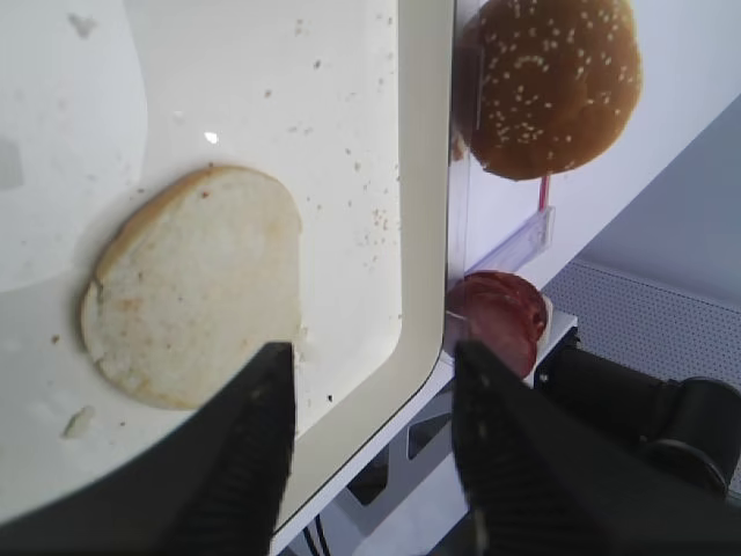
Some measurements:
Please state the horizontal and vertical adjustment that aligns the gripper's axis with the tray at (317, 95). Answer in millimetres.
Shift 21 millimetres to the left and 45 millimetres up.
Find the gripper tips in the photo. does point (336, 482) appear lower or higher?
Point (336, 482) is lower in the photo.
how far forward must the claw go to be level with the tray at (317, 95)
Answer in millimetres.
131 millimetres or so.
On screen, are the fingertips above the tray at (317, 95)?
No.
